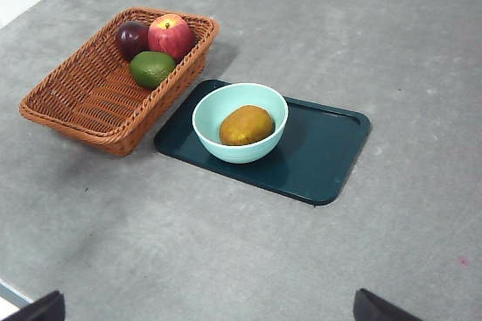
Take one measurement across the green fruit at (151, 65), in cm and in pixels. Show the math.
Physical span ≈ 6.2 cm
Opposite edges: (135, 82), (164, 53)
Apparent span = √((164 - 135)² + (82 - 53)²) = 41 px
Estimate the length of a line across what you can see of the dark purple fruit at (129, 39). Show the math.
Physical span ≈ 5.8 cm
Opposite edges: (118, 47), (148, 28)
Apparent span = √((148 - 118)² + (47 - 28)²) = 36 px
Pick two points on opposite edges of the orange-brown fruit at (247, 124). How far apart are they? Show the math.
Physical span ≈ 7.0 cm
Opposite edges: (219, 139), (269, 114)
Apparent span = √((269 - 219)² + (139 - 114)²) = 56 px
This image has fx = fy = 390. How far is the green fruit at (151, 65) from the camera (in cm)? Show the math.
Distance = focal length × physical span / apparent span = 390 × 6.2 / 41 = 59.0 cm
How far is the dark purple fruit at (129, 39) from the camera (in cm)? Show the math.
Distance = focal length × physical span / apparent span = 390 × 5.8 / 36 = 62.8 cm
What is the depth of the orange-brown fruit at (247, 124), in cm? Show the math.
Distance = focal length × physical span / apparent span = 390 × 7.0 / 56 = 48.8 cm
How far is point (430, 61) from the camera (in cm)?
58.5
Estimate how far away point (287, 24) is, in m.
0.696
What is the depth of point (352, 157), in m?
0.496
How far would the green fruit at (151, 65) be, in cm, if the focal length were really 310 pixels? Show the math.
Distance = focal length × physical span / apparent span = 310 × 6.2 / 41 = 46.9 cm
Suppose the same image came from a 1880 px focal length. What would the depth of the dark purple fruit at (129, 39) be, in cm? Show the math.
Distance = focal length × physical span / apparent span = 1880 × 5.8 / 36 = 302.9 cm
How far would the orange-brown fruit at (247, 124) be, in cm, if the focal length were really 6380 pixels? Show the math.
Distance = focal length × physical span / apparent span = 6380 × 7.0 / 56 = 797.5 cm
